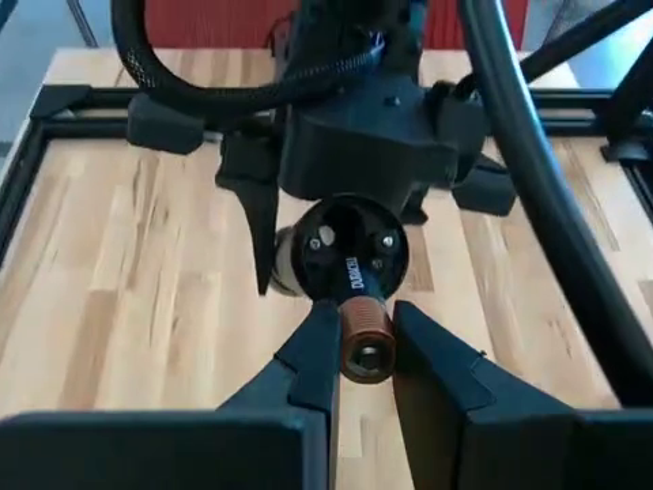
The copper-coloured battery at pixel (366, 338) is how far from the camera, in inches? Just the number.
3.8
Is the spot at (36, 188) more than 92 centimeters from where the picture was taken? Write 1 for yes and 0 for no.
0
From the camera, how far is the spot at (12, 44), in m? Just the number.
1.746
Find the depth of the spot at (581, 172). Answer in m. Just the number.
0.546
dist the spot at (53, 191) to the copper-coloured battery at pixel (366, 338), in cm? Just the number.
52.2
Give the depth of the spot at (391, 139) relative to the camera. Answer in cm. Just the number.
15.5
